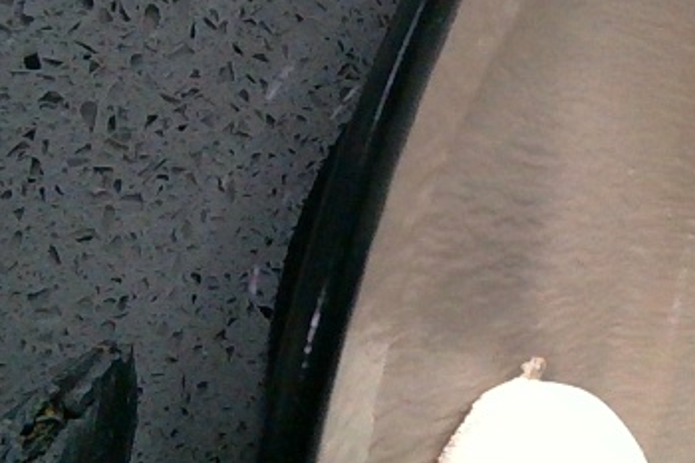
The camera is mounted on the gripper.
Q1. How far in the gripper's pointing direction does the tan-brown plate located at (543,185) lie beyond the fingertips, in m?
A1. 0.067 m

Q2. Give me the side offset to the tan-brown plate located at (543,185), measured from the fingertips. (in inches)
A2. right: 1.0 in

